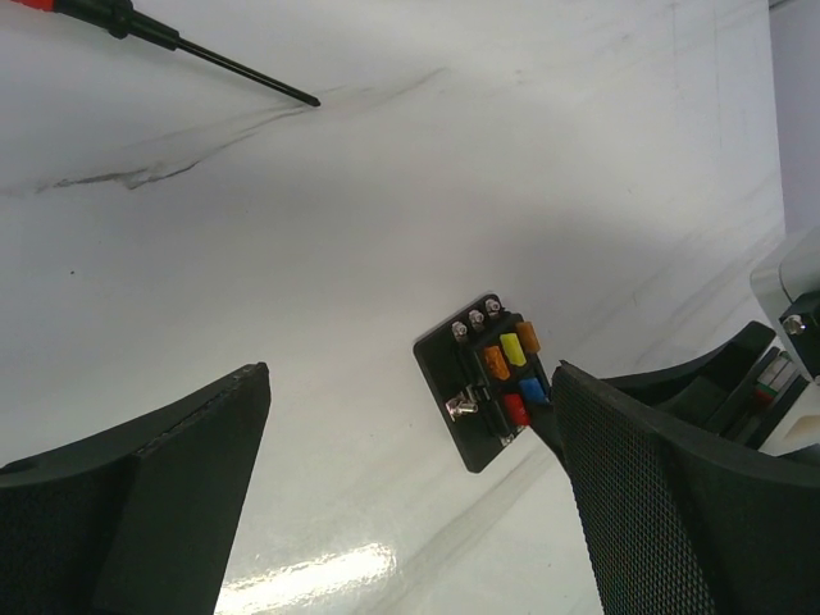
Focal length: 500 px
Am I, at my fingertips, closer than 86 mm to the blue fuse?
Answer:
no
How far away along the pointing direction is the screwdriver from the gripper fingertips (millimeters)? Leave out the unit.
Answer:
130
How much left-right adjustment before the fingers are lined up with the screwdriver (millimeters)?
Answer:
99 to the left
